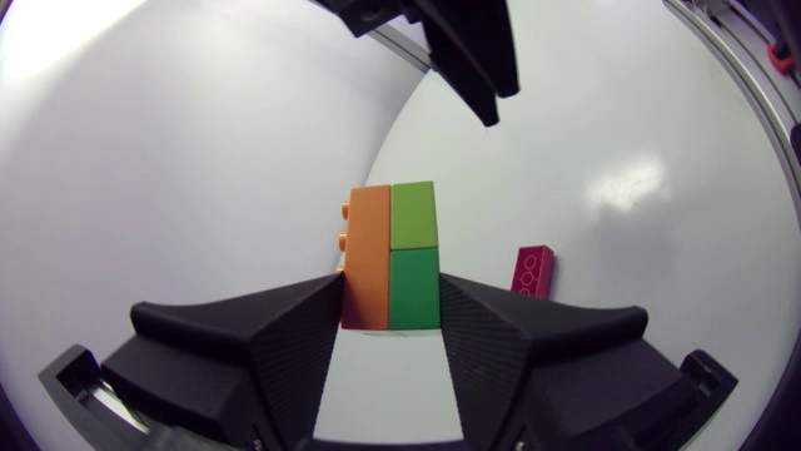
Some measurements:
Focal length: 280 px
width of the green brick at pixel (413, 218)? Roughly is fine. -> To fit around the green brick at pixel (413, 218), the fingers should spread 0.02 m.
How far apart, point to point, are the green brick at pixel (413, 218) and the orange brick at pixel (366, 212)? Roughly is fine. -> The green brick at pixel (413, 218) and the orange brick at pixel (366, 212) sit about 0.02 m from each other.
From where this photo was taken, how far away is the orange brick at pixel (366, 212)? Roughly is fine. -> The orange brick at pixel (366, 212) sits 0.12 m from the camera.
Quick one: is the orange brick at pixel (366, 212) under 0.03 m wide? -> yep
